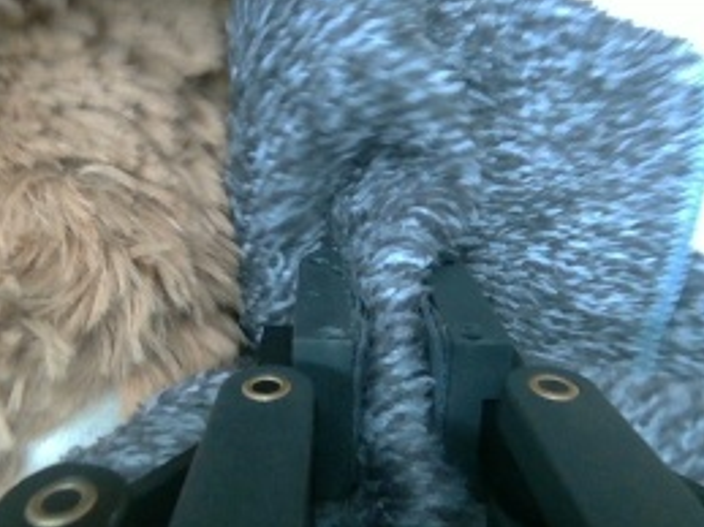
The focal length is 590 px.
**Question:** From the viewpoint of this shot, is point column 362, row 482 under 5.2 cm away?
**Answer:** no

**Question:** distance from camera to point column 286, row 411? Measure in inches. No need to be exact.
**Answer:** 3

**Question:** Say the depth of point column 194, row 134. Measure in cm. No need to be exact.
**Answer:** 10

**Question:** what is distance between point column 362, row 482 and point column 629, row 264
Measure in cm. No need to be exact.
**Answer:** 6

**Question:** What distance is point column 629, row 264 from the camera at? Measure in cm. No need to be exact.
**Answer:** 11

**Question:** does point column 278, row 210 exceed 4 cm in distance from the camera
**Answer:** yes

